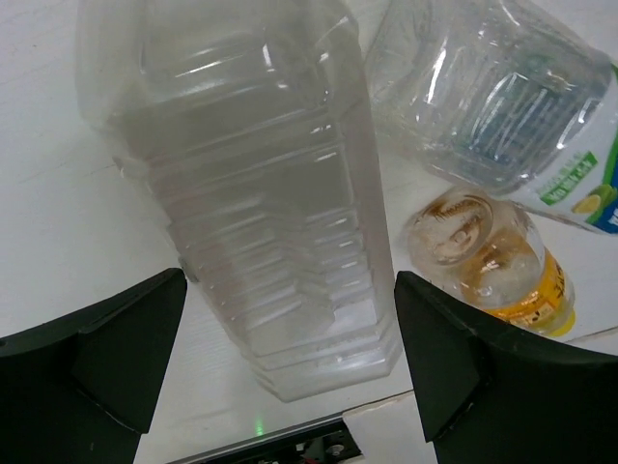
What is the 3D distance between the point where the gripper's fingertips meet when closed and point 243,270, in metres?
0.052

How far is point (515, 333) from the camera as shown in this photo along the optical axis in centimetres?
8.3

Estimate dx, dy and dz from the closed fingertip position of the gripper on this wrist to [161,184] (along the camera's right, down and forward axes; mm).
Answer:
(-56, -39, 17)

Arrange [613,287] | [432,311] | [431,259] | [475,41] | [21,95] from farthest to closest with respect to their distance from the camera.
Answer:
1. [613,287]
2. [431,259]
3. [21,95]
4. [475,41]
5. [432,311]

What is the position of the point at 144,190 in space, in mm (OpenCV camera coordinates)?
(-80, -23, 193)

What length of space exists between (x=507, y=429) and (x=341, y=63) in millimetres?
152

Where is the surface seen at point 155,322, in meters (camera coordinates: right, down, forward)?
(-0.048, 0.028, 0.123)

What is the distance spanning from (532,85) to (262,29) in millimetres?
105

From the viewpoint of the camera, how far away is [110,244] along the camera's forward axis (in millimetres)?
213

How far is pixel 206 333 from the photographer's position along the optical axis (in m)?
0.276

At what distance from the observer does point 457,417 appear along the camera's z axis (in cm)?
8.8

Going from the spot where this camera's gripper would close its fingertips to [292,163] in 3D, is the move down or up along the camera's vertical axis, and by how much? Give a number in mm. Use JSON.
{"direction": "up", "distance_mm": 50}

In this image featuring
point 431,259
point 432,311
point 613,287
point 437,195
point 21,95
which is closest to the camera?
point 432,311

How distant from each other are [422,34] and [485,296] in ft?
0.495

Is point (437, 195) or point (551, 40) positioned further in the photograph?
point (437, 195)

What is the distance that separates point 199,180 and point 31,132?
78 mm

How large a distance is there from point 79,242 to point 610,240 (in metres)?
0.361

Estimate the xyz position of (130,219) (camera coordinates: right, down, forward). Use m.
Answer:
(-0.093, -0.009, 0.205)

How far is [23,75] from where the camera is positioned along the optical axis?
0.502 ft

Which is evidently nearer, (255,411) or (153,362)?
(153,362)

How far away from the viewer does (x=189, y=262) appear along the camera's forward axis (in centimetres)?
18.6

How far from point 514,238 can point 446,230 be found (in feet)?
0.154

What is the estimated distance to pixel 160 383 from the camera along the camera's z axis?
0.423 feet

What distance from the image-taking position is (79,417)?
83 mm

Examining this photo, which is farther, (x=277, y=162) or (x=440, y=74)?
(x=277, y=162)

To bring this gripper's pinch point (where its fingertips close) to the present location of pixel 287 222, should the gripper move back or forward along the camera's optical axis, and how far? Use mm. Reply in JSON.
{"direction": "forward", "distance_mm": 41}

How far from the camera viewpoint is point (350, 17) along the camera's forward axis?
15.9 cm
